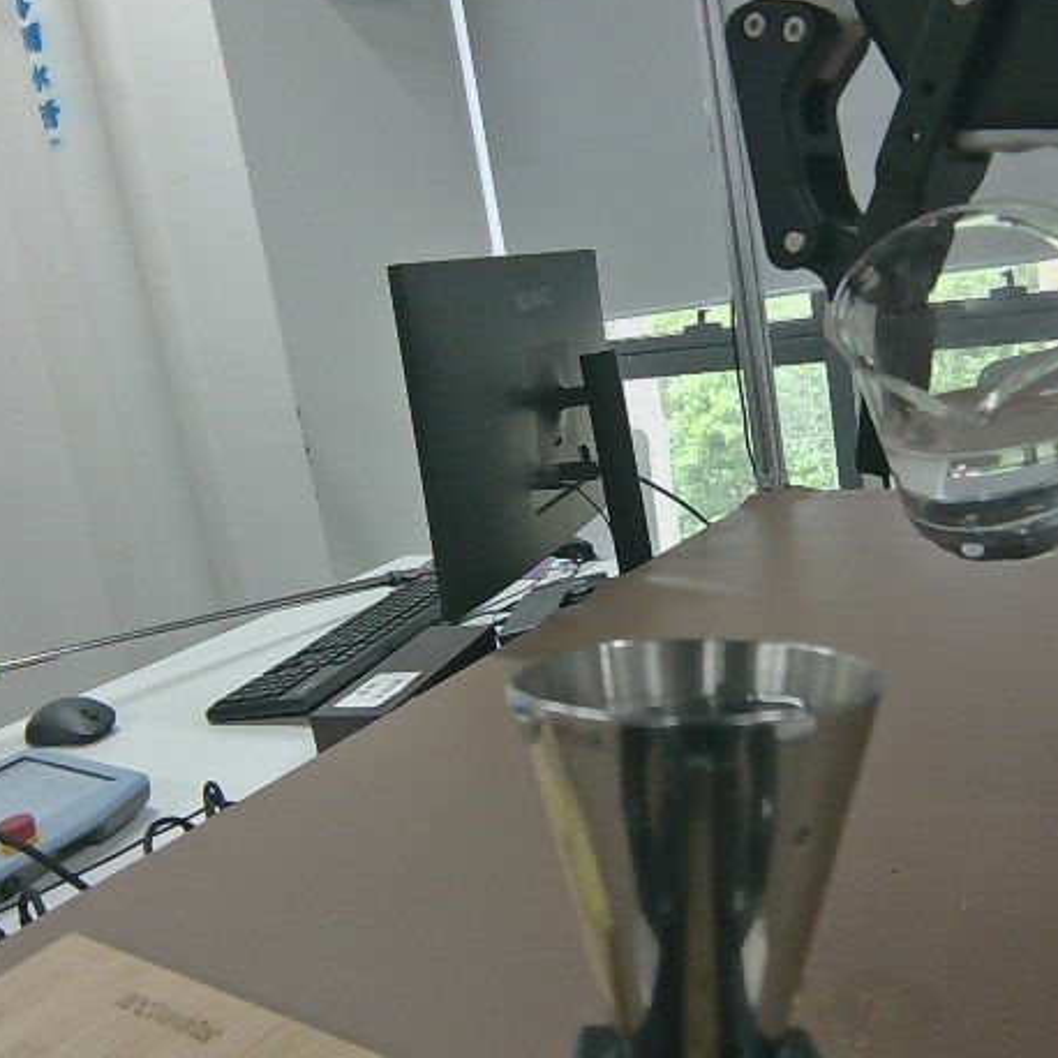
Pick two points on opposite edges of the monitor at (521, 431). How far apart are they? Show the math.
Actual size ~ 31.4 cm
Edges: (492, 256), (542, 557)
Size in the image = sqrt((542 - 492)**2 + (557 - 256)**2) = 305 px
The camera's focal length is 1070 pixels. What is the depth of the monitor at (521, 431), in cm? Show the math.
Distance = focal length * actual size / size in the image = 1070 * 31.4 / 305 = 110.2 cm
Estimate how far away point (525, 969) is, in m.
0.505
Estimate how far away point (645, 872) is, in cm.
11.9
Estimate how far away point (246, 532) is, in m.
2.566
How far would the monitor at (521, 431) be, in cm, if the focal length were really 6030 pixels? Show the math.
Distance = focal length * actual size / size in the image = 6030 * 31.4 / 305 = 620.8 cm
